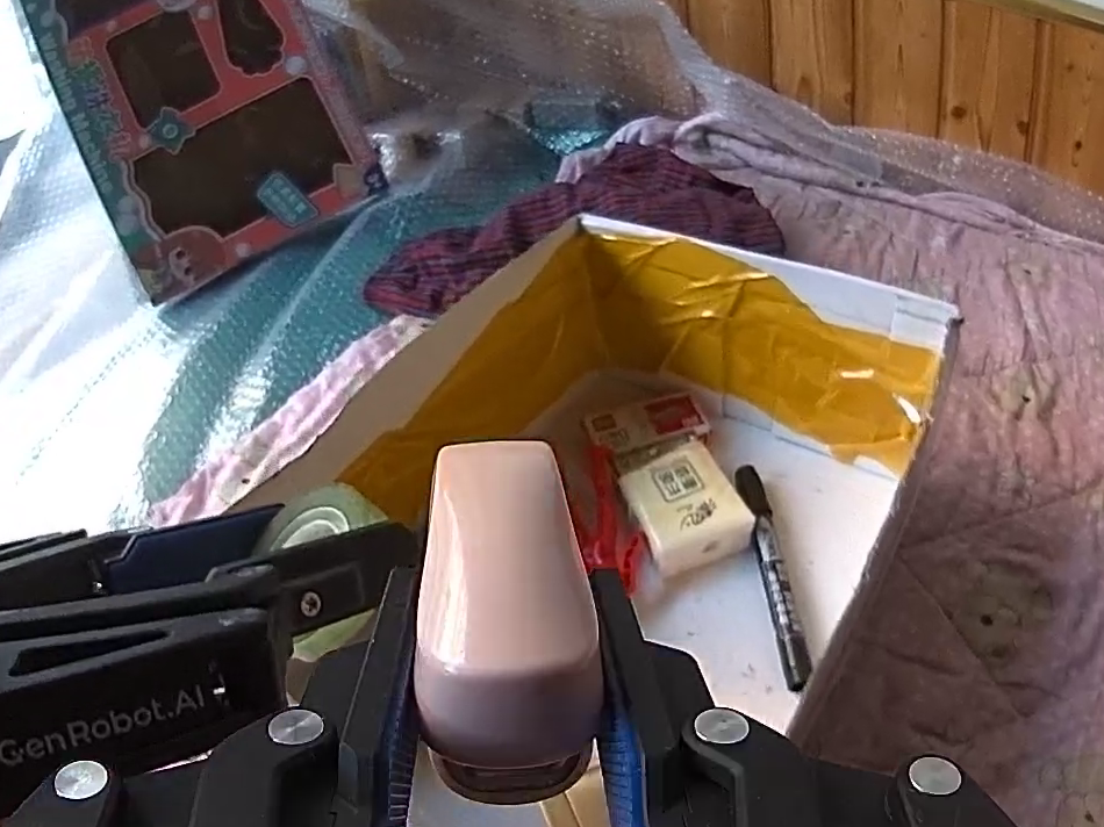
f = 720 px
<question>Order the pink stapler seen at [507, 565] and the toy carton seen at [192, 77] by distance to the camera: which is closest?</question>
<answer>The pink stapler.</answer>
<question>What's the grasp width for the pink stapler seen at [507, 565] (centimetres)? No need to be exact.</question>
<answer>2 cm.</answer>
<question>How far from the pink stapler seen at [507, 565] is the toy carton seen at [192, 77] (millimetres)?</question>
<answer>753 mm.</answer>
